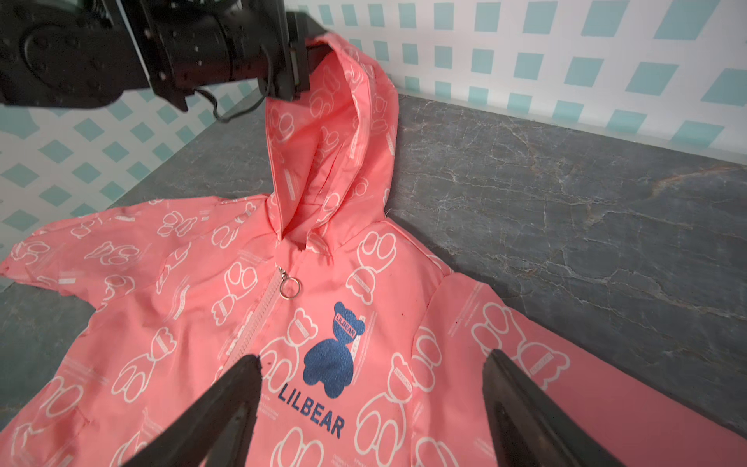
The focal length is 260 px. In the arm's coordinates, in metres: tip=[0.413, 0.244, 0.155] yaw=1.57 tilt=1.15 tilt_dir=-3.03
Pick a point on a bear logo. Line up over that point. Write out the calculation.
Bear logo: at (332, 356)
Where the gripper would land: (409, 416)
Error right in the picture ≈ -0.066 m
Error up in the picture ≈ 0.043 m
Picture right, in the arm's axes = (cos(yaw), sin(yaw)) = (cos(1.57), sin(1.57)) = (0.001, 1.000)
Picture up, in the arm's axes = (-sin(yaw), cos(yaw)) = (-1.000, 0.001)
Move = error right · picture right + error up · picture up = -0.066 · (0.001, 1.000) + 0.043 · (-1.000, 0.001) = (-0.043, -0.066) m
New position = tip + move = (0.413, 0.244) + (-0.043, -0.066) = (0.370, 0.178) m
Distance to move = √((-0.043)² + (-0.066)²) = 0.079 m
Lined up to begin with (within 0.02 m)? 0.079 ≥ 0.02, so no
